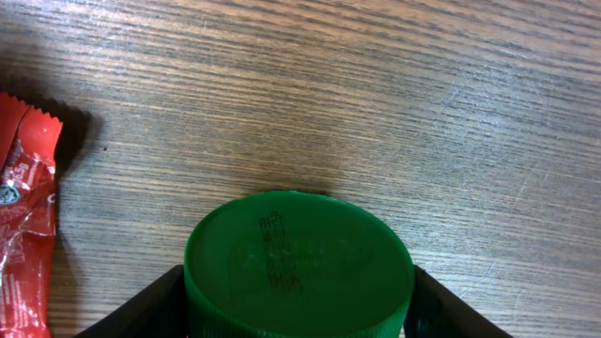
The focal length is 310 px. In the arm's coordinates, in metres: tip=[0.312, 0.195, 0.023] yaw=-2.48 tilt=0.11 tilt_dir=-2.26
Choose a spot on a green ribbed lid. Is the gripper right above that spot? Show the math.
Green ribbed lid: pixel (299, 266)
Going straight down, the gripper lands at: (288, 219)
Error right in the picture: about -0.001 m
Error up in the picture: about 0.011 m (measured in the arm's xy plane; from this camera angle, the point appears below the landing spot)
Picture right, in the arm's axes = (cos(yaw), sin(yaw)) = (cos(-2.48), sin(-2.48)) = (-0.789, -0.614)
Picture up, in the arm's axes = (-sin(yaw), cos(yaw)) = (0.614, -0.789)
Move = error right * picture right + error up * picture up = -0.001 * (-0.789, -0.614) + 0.011 * (0.614, -0.789) = (0.008, -0.008) m
Target = tip + move = (0.312, 0.195) + (0.008, -0.008) = (0.320, 0.187) m
Distance to move = sqrt(0.008^2 + (-0.008)^2) = 0.011 m
Lined up (within 0.02 m)? 0.011 < 0.02, so yes
